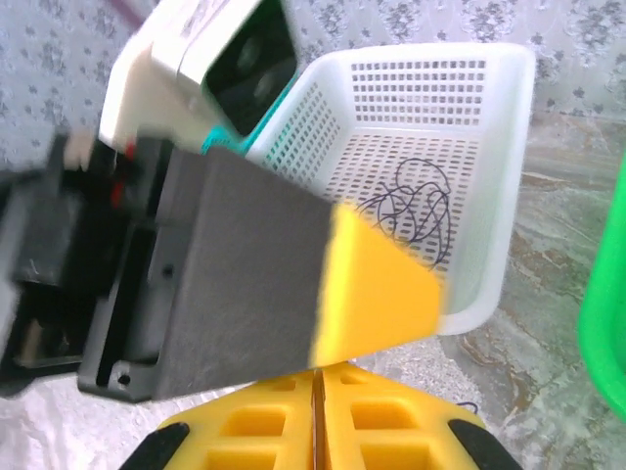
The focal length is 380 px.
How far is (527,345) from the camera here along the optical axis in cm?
32.6

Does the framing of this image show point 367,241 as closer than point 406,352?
Yes

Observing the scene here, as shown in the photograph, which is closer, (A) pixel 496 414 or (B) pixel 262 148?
(A) pixel 496 414

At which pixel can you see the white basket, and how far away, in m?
[517, 148], 0.320 m

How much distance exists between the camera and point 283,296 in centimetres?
8.0

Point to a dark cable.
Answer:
[412,202]

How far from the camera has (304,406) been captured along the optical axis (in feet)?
0.228

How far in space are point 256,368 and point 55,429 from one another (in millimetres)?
449

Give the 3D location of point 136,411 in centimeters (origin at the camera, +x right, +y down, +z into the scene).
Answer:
(-18.0, 17.9, 38.4)

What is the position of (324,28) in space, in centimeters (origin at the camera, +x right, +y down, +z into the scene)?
(1.6, -32.7, 60.1)

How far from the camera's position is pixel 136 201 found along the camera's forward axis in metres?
0.095

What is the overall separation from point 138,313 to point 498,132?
17.72 inches

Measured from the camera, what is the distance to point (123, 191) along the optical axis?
0.096 metres

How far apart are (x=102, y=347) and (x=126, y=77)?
3.06 inches

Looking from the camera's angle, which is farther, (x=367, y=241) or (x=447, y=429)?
(x=367, y=241)

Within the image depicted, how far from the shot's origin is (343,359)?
78 mm

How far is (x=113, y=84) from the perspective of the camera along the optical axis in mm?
114

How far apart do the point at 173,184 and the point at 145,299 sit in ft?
0.096

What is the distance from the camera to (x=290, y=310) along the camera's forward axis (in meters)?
0.079
